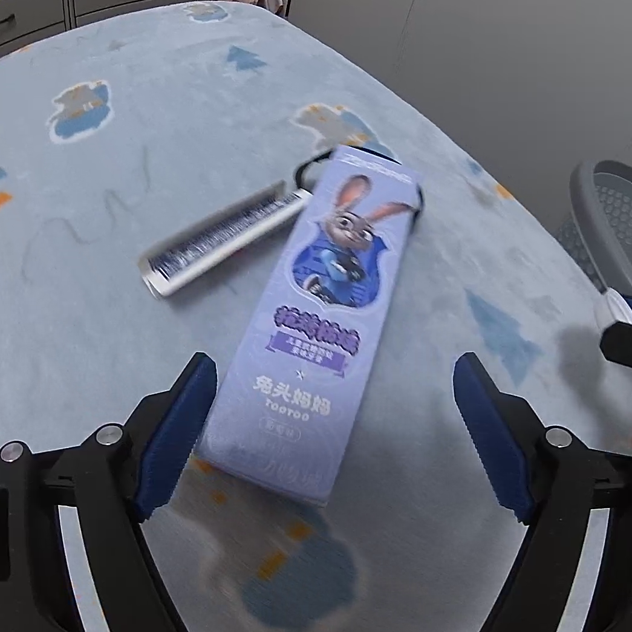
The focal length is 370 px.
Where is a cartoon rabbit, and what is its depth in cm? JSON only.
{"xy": [349, 234], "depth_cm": 14.5}
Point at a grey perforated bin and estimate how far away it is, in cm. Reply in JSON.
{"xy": [628, 234], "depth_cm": 36.4}
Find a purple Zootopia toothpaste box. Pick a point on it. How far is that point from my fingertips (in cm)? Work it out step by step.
Where the fingertips would meet: at (335, 369), depth ≈ 13.1 cm
Purple Zootopia toothpaste box: at (288, 398), depth ≈ 11.0 cm
Ahead = object depth - fingertip depth = 11.0 - 13.1 = -2.1 cm
Right of the fingertips ≈ -1.4 cm
Down from the fingertips ≈ 0.4 cm
Total distance = √(ahead² + right² + down²) = √((-2.1)² + (-1.4)² + 0.4²) = 2.6 cm
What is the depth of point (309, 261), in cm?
13.6
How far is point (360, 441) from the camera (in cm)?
13.4
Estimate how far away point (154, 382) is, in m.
0.129
